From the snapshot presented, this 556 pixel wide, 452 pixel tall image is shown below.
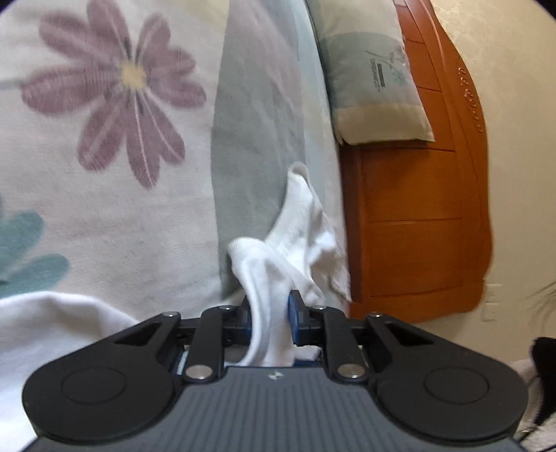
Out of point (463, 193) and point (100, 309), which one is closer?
point (100, 309)

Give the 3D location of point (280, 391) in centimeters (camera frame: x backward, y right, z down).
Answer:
(-5.4, 0.1, 3.9)

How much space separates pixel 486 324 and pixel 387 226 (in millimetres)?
775

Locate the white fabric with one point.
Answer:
(278,278)

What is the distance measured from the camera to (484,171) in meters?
0.765

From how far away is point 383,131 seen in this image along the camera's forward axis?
0.673m

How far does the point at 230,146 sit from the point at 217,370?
119mm

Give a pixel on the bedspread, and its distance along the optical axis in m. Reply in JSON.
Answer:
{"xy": [104, 209], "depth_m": 0.065}

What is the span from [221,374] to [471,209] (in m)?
1.052

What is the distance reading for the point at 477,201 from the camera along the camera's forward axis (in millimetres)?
775

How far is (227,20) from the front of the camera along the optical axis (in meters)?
0.135

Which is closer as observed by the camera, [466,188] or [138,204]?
[138,204]

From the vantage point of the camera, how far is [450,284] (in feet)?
2.611

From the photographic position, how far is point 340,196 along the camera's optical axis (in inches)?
28.60

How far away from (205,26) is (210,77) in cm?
3.8

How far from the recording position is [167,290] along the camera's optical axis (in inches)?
3.52

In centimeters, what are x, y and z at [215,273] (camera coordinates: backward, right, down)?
(-12.2, -3.0, 2.0)

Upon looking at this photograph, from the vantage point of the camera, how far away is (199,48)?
110 mm

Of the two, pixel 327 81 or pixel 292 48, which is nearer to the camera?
pixel 292 48
